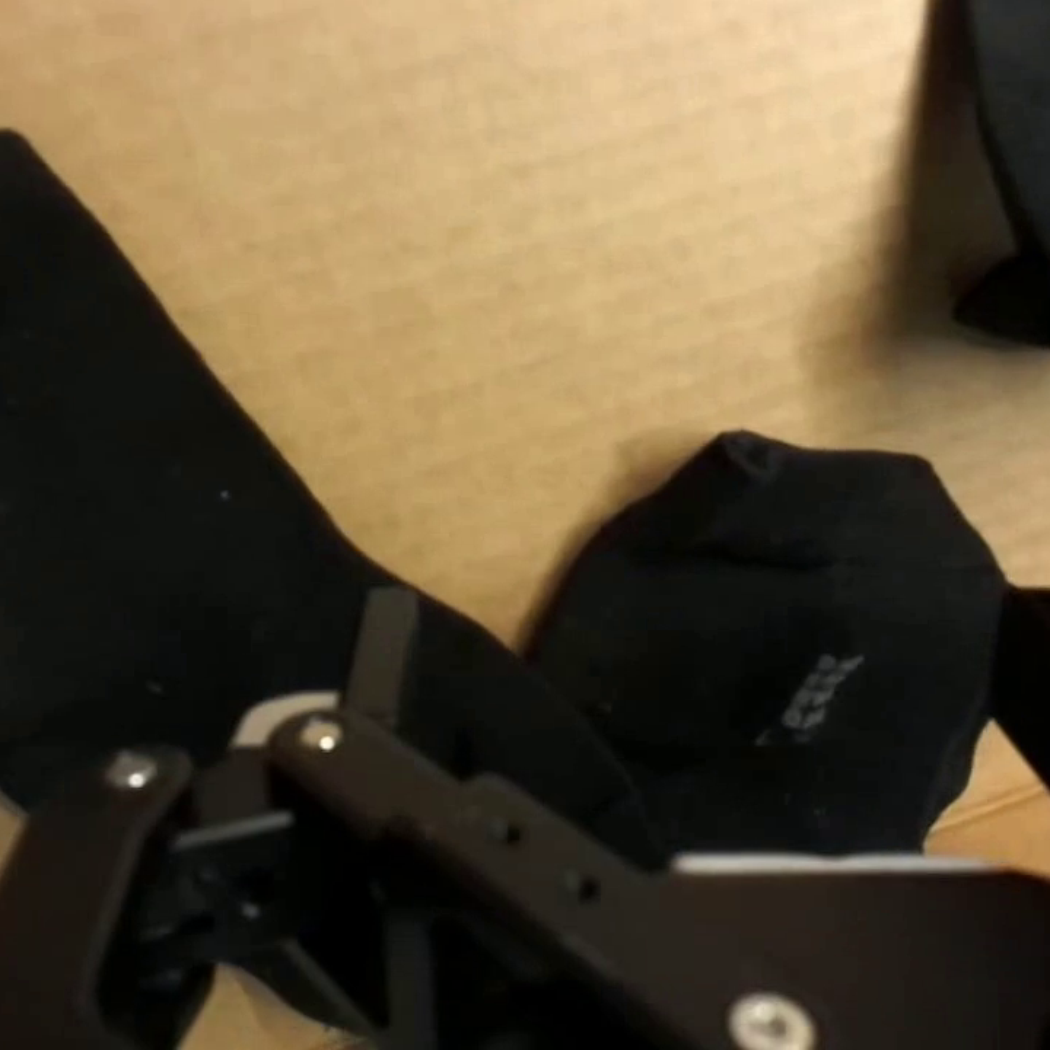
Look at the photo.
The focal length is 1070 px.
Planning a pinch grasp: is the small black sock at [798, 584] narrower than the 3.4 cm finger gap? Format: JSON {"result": false}
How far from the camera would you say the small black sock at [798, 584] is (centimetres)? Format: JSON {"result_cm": 19.6}
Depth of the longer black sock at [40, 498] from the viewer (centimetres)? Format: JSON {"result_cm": 17.7}
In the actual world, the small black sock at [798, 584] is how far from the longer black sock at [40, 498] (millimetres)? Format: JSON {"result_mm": 133}
